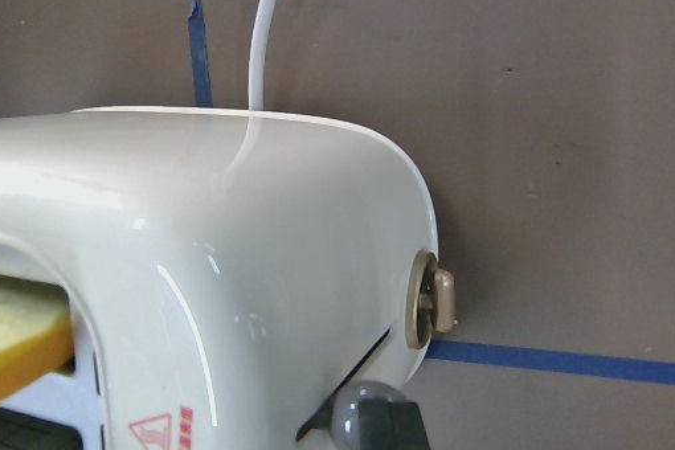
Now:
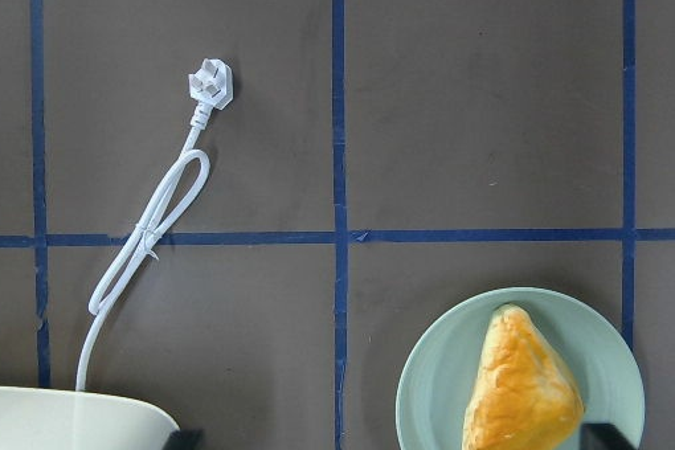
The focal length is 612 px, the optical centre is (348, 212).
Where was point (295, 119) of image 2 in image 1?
out of view
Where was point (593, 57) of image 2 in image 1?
out of view
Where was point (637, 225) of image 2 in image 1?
out of view
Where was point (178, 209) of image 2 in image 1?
out of view
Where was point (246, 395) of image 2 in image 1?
[546, 118]
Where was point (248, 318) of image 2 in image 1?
out of view
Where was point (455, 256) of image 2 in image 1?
out of view
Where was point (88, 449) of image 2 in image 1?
[231, 152]
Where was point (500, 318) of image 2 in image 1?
out of view
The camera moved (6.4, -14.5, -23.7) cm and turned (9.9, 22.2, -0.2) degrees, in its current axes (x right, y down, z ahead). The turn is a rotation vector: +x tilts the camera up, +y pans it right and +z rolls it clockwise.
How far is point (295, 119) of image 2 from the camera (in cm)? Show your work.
In image 1: out of view, so can't triangulate
Estimated depth ≈ 49.9 cm
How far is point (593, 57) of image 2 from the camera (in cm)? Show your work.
In image 1: out of view, so can't triangulate
Estimated depth ≈ 50.0 cm
